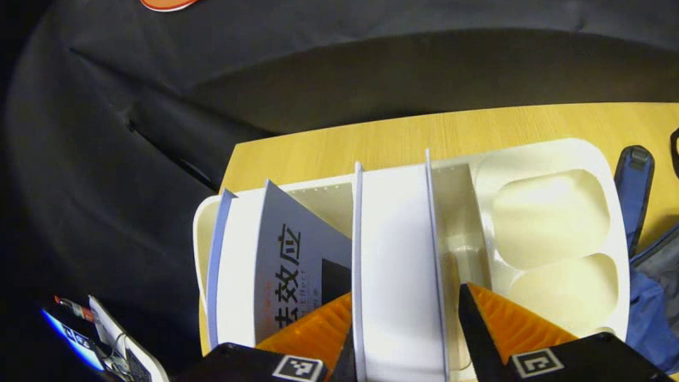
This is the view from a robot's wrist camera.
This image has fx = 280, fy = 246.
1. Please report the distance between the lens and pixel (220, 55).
Pixel (220, 55) sits about 33.7 centimeters away.
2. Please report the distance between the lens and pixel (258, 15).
Pixel (258, 15) sits about 27.3 centimeters away.
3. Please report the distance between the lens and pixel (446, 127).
Pixel (446, 127) sits about 37.6 centimeters away.
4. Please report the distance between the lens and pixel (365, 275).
Pixel (365, 275) sits about 11.1 centimeters away.
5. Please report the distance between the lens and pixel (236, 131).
Pixel (236, 131) sits about 52.1 centimeters away.
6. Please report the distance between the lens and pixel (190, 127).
Pixel (190, 127) sits about 53.2 centimeters away.
